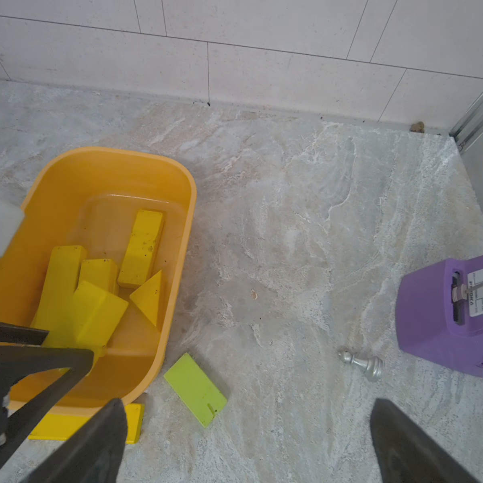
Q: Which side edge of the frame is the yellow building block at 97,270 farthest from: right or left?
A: right
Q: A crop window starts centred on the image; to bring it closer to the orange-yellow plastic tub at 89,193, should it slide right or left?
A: left
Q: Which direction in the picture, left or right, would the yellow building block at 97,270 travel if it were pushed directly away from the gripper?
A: left
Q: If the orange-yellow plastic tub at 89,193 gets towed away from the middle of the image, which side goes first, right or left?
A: left
